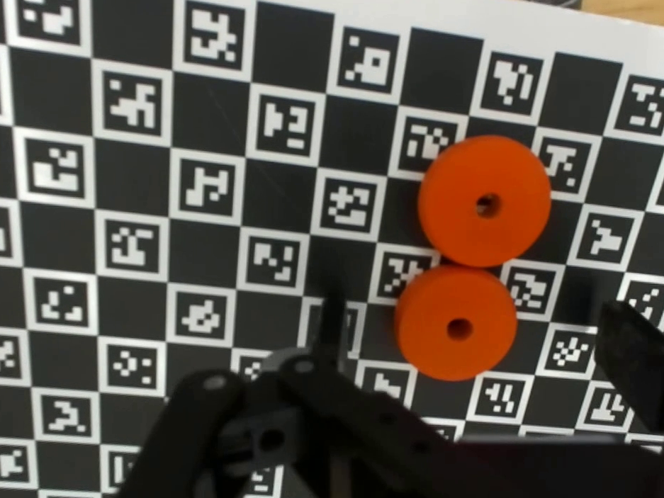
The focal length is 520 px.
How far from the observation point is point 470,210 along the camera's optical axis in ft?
0.46

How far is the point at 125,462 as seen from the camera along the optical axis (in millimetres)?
179

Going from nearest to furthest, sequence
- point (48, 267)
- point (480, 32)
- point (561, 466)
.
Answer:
point (561, 466), point (480, 32), point (48, 267)

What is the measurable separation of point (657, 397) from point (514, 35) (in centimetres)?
10.0

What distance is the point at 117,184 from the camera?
150 mm

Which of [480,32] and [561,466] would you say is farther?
[480,32]

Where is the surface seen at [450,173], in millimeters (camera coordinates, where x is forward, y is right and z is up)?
(138, 32, 20)

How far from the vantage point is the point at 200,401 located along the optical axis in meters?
0.11

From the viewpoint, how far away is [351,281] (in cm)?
15.9

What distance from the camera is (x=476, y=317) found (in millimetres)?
150

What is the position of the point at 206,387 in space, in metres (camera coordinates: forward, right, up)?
(0.109, -0.025, -0.028)

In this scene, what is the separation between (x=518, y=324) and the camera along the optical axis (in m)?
0.16

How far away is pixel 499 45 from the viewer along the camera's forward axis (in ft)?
0.45

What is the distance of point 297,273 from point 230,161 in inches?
1.50

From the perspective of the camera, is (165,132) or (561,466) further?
(165,132)

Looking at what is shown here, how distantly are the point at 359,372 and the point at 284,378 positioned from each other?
0.06 meters

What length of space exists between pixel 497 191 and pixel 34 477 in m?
0.17

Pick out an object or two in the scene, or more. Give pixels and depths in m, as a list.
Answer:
- checkered board [659,53]: 0.136 m
